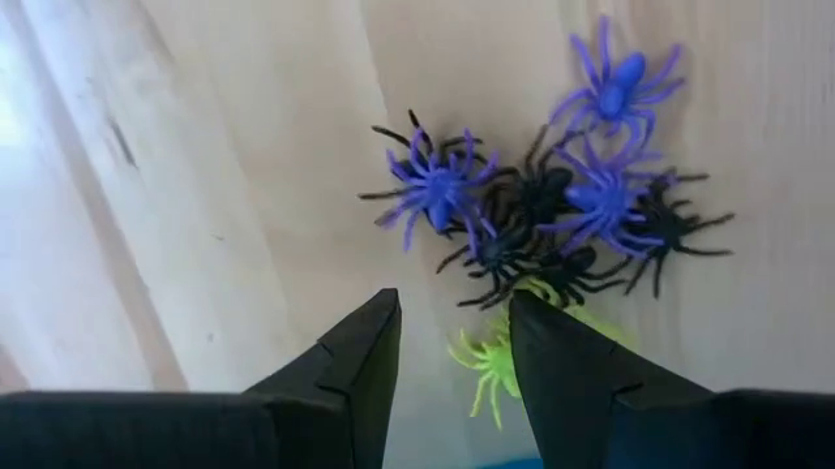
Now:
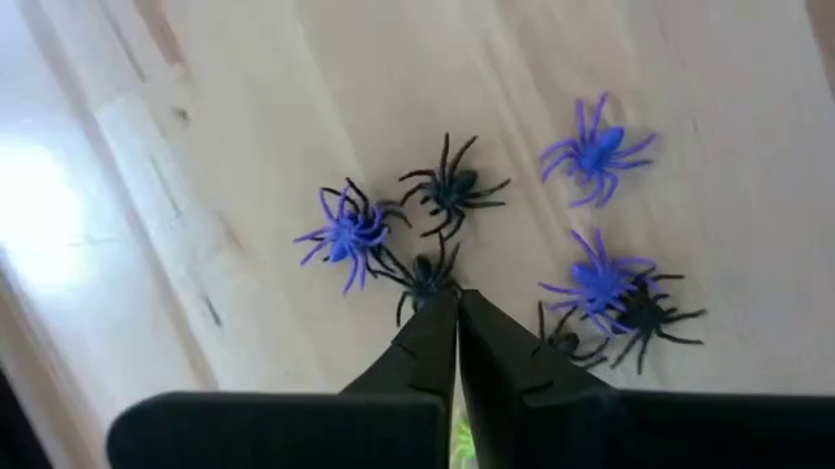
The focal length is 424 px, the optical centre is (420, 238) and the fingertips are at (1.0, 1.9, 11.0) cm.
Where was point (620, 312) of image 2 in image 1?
[636, 223]
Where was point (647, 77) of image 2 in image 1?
out of view
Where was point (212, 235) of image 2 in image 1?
[125, 35]
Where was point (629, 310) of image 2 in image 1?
[648, 219]
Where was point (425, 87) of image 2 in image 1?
out of view
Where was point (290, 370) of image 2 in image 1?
[225, 235]
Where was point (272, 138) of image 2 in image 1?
out of view
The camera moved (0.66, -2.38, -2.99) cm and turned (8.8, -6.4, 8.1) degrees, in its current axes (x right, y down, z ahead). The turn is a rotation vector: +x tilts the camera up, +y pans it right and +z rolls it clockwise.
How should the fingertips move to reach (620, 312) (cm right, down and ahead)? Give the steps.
Match in image 1: (636, 223)
Lens distortion: small
Corrected for the turn = (636, 223) rotated by (-8.8, 6.4, -8.1) degrees = (700, 253)
Disparity in x = 700 - 620 = 80 px
Pixels from centre = 700 - 420 = 280 px
Depth = (focal length * move right - pixels from centre * move ahead) / disparity = (424 * 0.66 - 280 * (-2.99)) / 80 = (279.84 - (-837.2)) / 80 = 1117.04 / 80 = 14.0 cm
Right of the camera = (x - centre x) * depth / focal length = (620 - 420) * 14.0 / 424 = 6.6 cm
Down from the camera = (y - centre y) * depth / focal length = (312 - 238) * 14.0 / 424 = 2.4 cm
From the fingertips = (right, down, depth) - fingertips = (6.6, 2.4, 14.0) - (1.0, 1.9, 11.0) = (5.6, 0.5, 3.0) cm
Is that point where the fingertips would close? no
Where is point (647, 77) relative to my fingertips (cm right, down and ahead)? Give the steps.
Match in image 1: out of view, so can't triangulate
Depth by eye ~ 12.2 cm
Right of the camera = (x - centre x) * depth / focal length = (647 - 420) * 12.2 / 424 = 6.5 cm
Down from the camera = (y - centre y) * depth / focal length = (77 - 238) * 12.2 / 424 = -4.6 cm
From the fingertips = (right, down, depth) - fingertips = (6.5, -4.6, 12.2) - (1.0, 1.9, 11.0) = (5.5, -6.5, 1.2) cm
Is that point where the fingertips would close? no
